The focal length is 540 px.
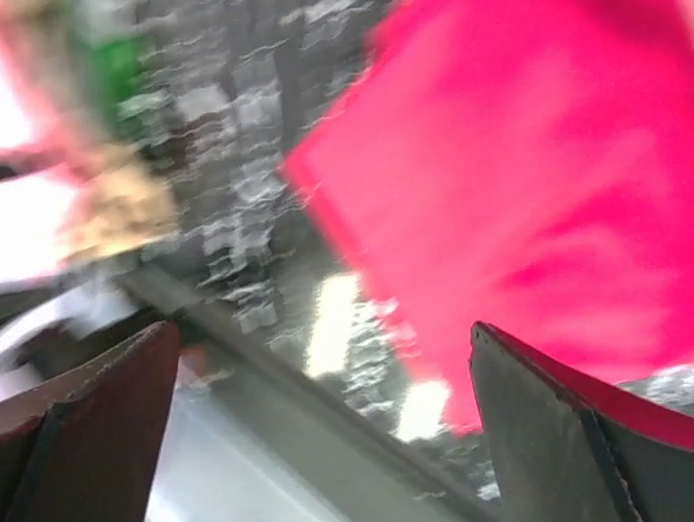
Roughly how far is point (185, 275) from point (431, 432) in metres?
0.28

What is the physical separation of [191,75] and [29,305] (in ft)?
0.71

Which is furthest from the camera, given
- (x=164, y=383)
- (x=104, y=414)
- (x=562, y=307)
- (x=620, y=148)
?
(x=562, y=307)

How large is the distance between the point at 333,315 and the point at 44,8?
34.6 centimetres

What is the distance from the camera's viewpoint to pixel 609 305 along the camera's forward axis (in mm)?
256

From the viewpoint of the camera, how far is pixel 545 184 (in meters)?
0.26

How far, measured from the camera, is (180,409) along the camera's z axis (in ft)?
2.16

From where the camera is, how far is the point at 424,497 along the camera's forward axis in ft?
1.37

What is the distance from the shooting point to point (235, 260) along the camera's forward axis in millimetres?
462

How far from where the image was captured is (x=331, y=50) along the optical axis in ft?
1.03

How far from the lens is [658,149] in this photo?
8.67 inches

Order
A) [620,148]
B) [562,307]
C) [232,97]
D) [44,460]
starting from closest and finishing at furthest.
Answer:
[44,460] → [620,148] → [562,307] → [232,97]

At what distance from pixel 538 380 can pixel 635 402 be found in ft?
0.05

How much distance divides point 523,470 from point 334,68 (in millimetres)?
265

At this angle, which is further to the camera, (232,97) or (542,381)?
(232,97)

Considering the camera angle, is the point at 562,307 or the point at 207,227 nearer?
the point at 562,307

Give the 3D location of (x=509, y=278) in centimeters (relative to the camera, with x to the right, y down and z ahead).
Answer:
(8.4, 0.9, 28.3)

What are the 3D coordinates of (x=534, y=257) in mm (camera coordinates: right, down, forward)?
(93, -2, 271)

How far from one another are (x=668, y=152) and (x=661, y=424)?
176mm

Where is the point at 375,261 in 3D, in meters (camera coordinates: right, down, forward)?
(0.018, 0.000, 0.347)

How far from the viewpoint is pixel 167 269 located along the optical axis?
0.55 m

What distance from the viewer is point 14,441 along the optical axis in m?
0.07

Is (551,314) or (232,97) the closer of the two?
(551,314)
